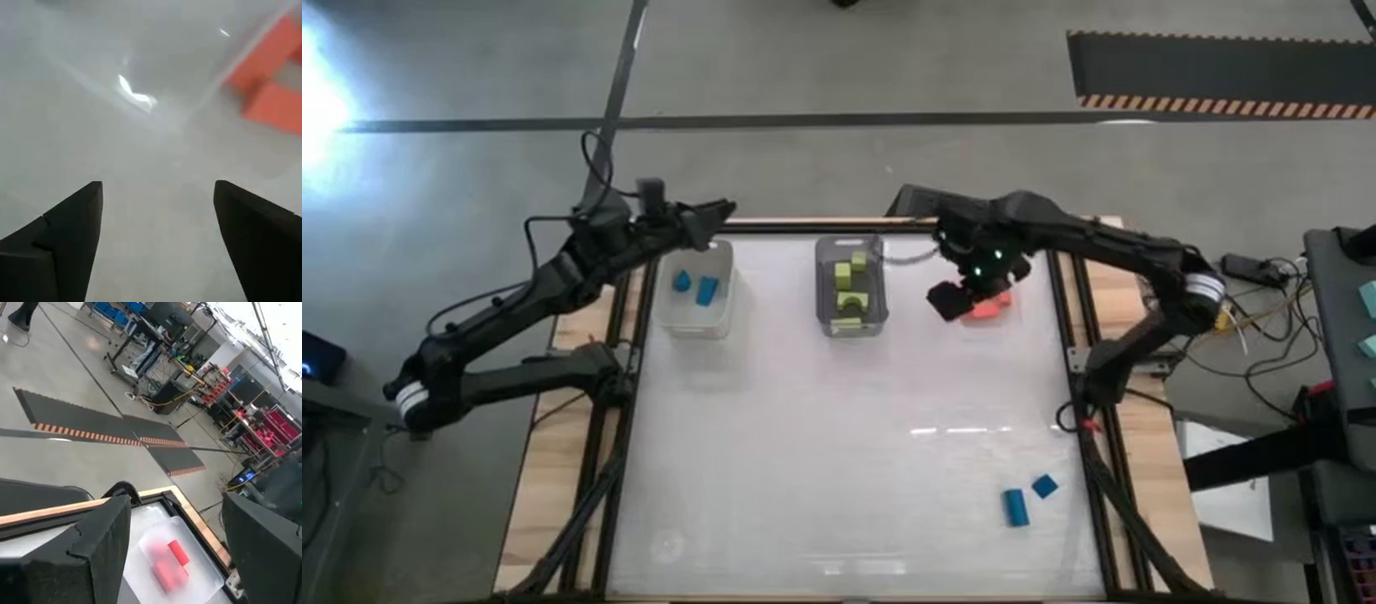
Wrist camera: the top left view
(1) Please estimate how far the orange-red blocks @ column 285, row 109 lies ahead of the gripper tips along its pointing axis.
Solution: 11.0 centimeters
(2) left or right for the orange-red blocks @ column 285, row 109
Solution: right
